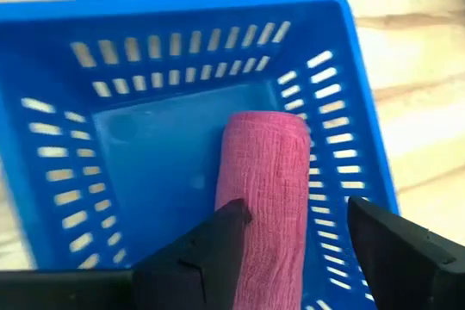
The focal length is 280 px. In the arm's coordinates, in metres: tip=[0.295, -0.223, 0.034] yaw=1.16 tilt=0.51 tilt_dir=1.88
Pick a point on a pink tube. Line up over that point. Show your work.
Pink tube: pixel (264, 198)
Going straight down, the gripper lands at: (289, 203)
Gap right in the picture: about -0.011 m
Gap up in the picture: about 0.003 m
Picture right, in the arm's axes = (cos(yaw), sin(yaw)) = (cos(1.16), sin(1.16)) = (0.399, 0.917)
Picture up, in the arm's axes = (-sin(yaw), cos(yaw)) = (-0.917, 0.399)
Move = gap right * picture right + gap up * picture up = -0.011 * (0.399, 0.917) + 0.003 * (-0.917, 0.399) = (-0.007, -0.009) m
Goal = tip + move = (0.295, -0.223) + (-0.007, -0.009) = (0.288, -0.232) m
Length of the move = sqrt((-0.007)^2 + (-0.009)^2) = 0.011 m
Lined up before moving (within 0.02 m)? 0.011 < 0.02, so yes
